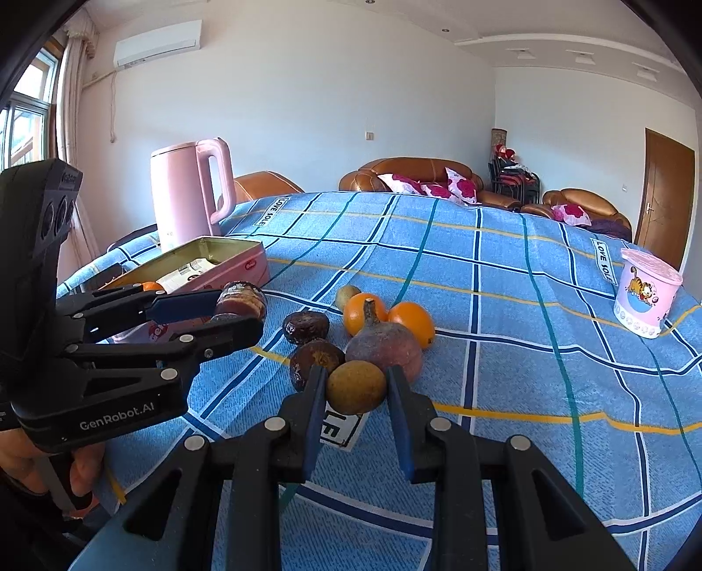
Between the point at x=467, y=124 and the point at x=276, y=123, the one more in the foreground is the point at x=276, y=123.
The z-distance from the camera to the point at x=276, y=105 is 1.90 metres.
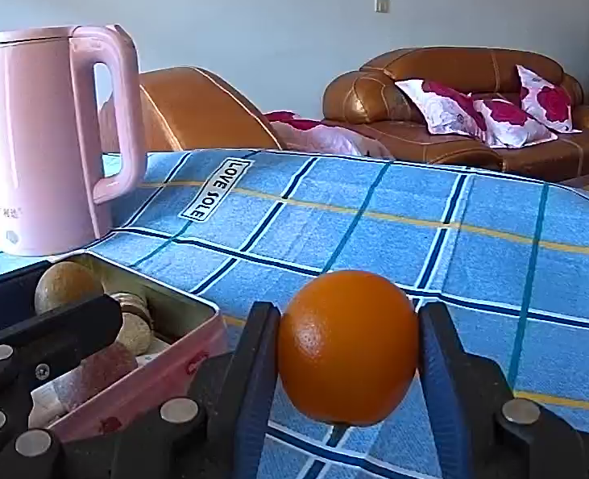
Between the point at x=280, y=168 and the point at x=59, y=321, the one more in the foreground is the point at x=59, y=321.
The z-distance from the camera to the point at x=490, y=109 is 2.41 metres.
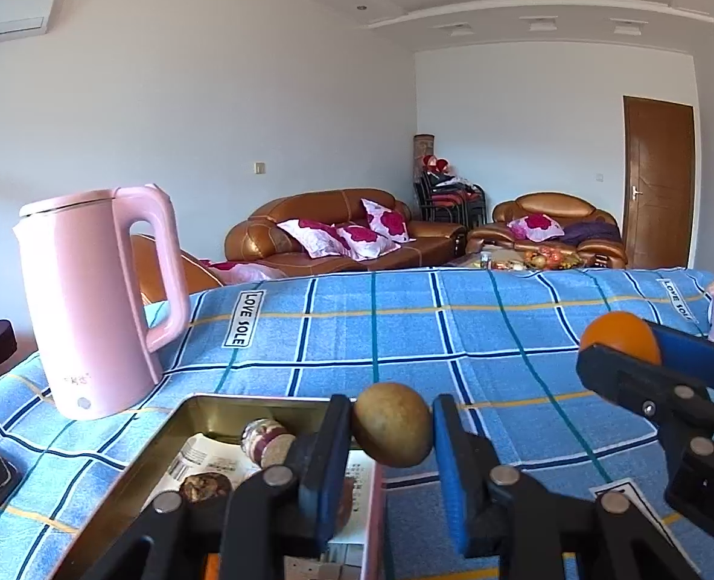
Between the point at x=296, y=250 and the point at x=519, y=191, the one more in the foreground is the point at x=296, y=250.
The z-distance from the camera to the point at x=241, y=398 is 0.25 metres.
